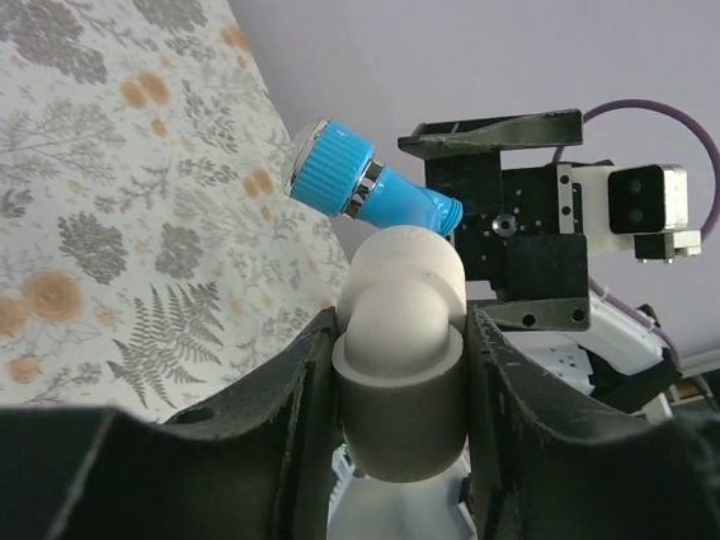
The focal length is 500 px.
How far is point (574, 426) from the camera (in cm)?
7.2
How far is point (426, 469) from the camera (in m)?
0.123
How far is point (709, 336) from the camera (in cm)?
81.3
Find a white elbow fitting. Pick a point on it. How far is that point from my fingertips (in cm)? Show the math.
Where the fingertips would meet: at (403, 320), depth ≈ 14.9 cm
White elbow fitting: at (404, 300), depth ≈ 12.1 cm
Forward = object depth − fingertip depth = 12.1 − 14.9 = -2.8 cm
Right of the fingertips ≈ 0.1 cm
Down from the fingertips ≈ -0.8 cm
Distance = √(forward² + right² + down²) = √((-2.8)² + 0.1² + (-0.8)²) = 2.9 cm
